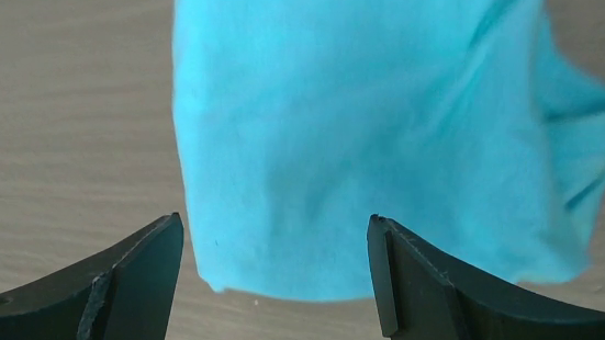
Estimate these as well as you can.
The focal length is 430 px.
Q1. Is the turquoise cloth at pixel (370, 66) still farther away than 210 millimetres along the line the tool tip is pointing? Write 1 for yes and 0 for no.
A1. 0

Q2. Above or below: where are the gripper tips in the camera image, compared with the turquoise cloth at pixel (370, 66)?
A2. below

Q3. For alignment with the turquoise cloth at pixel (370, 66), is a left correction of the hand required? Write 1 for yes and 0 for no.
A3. 0

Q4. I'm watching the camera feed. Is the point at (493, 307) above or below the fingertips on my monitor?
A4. below

